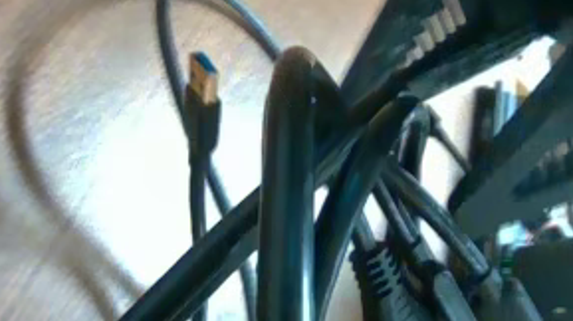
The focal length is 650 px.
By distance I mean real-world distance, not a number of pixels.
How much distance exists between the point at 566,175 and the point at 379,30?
0.210 ft

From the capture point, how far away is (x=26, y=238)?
0.735 feet

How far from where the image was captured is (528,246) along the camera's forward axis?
0.413 m

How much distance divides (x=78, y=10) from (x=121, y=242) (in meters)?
0.098

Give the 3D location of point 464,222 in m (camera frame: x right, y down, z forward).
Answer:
(0.042, 0.015, 0.151)

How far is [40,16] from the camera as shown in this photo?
253mm

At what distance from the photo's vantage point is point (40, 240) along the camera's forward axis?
0.227 m

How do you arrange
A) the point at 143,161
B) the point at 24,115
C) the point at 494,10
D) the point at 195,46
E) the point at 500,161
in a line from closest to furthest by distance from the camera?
1. the point at 500,161
2. the point at 494,10
3. the point at 24,115
4. the point at 143,161
5. the point at 195,46

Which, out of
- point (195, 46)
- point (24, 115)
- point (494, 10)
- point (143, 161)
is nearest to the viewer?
point (494, 10)

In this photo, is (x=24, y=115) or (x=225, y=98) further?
(x=225, y=98)

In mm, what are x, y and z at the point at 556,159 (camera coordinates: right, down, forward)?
(65, 0, 153)

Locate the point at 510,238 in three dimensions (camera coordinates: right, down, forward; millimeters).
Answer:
(153, 53, 436)

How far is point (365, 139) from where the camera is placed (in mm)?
122

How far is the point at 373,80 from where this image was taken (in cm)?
18.0

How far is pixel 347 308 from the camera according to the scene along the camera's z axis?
34.2 cm

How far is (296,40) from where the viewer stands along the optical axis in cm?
37.6

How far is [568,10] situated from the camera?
0.596ft

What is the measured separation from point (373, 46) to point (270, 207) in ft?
0.340

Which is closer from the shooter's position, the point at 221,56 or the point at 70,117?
the point at 70,117

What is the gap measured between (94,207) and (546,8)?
17.3 cm

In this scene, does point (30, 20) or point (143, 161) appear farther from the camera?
point (143, 161)

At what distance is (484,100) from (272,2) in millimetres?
256

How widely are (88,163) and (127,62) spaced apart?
0.052 m
